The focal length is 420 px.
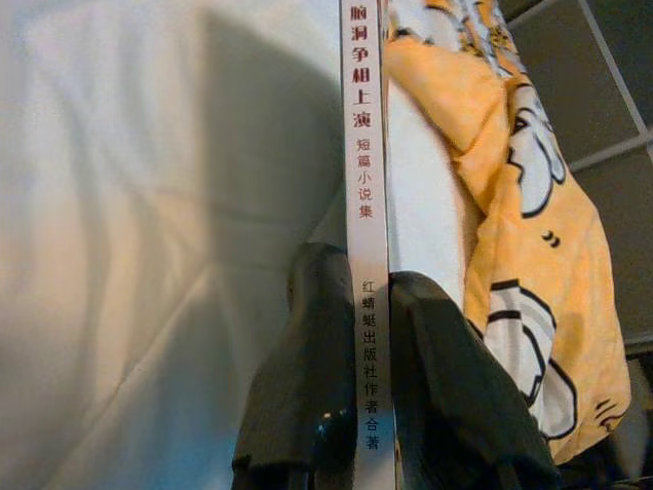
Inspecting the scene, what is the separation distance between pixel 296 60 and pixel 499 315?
0.678 ft

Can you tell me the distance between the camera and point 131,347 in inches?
4.16

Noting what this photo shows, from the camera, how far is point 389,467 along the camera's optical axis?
0.084 metres

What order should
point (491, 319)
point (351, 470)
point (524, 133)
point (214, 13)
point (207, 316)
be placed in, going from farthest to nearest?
point (524, 133), point (491, 319), point (214, 13), point (207, 316), point (351, 470)

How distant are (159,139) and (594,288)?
1.335ft

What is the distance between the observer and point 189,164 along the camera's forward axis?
0.458ft

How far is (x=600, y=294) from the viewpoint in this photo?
15.56 inches

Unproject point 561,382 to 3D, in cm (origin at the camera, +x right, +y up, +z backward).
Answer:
(21.0, -12.3, -37.2)

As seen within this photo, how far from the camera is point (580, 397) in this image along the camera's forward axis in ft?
1.254

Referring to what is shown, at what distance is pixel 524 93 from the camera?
38.1 cm

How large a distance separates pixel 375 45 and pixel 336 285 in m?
0.050

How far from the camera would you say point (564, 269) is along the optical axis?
0.351 meters

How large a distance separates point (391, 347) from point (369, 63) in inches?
2.29

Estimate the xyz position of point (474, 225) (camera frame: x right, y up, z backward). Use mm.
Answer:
(119, 16, -337)

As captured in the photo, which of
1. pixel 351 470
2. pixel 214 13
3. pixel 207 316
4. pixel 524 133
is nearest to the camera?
pixel 351 470

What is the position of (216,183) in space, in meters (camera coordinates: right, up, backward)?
(-0.038, 0.021, -0.144)

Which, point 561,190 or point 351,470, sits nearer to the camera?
point 351,470

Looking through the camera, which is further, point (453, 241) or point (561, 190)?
point (561, 190)

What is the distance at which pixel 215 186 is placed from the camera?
144 mm

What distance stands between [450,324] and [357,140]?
0.041 metres

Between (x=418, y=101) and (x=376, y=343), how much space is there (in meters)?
0.277

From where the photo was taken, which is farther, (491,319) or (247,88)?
(491,319)

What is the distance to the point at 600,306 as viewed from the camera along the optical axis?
393 mm
